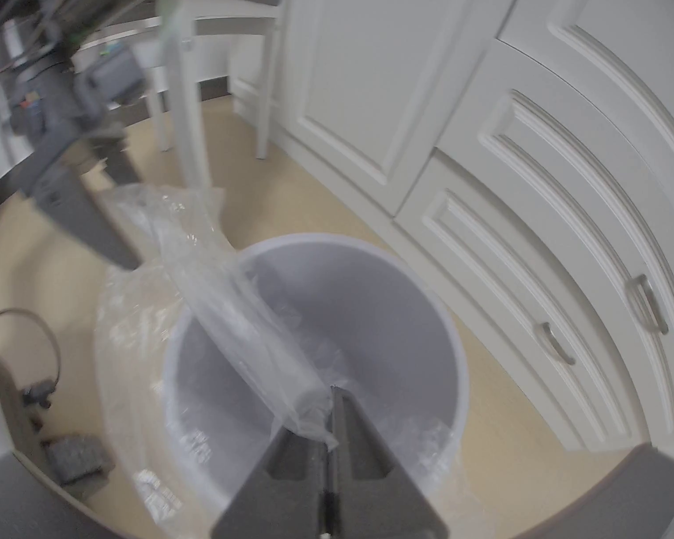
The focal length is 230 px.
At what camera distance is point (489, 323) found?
42.3 cm

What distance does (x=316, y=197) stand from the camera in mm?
582

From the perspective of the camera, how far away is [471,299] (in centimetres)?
43.3

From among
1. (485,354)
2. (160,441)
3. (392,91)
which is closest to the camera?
(160,441)

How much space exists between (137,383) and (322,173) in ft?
2.03

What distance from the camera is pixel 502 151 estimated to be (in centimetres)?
25.2

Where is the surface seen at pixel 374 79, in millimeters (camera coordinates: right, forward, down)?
(70, 333, -335)

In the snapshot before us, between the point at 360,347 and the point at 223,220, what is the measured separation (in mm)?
415

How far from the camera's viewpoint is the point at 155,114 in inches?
18.12

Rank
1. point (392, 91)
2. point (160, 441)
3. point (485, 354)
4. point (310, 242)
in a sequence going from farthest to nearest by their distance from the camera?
point (485, 354)
point (392, 91)
point (160, 441)
point (310, 242)

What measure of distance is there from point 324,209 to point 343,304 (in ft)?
1.19

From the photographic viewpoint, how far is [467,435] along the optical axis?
351mm

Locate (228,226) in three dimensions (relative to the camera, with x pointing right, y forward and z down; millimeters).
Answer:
(-242, 476, -97)

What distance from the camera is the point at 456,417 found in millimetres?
144

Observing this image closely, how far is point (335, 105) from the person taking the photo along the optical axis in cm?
42.3

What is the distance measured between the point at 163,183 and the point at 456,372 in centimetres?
72.8

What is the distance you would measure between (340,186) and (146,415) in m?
0.62

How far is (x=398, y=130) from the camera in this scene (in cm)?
36.2

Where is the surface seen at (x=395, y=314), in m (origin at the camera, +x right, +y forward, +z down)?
(0.060, 0.226, 0.045)

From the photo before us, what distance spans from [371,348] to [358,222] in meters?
0.37

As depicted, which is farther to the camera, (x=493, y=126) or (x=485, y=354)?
(x=485, y=354)

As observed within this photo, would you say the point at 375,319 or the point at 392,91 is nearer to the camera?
the point at 375,319

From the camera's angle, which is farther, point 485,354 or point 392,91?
point 485,354
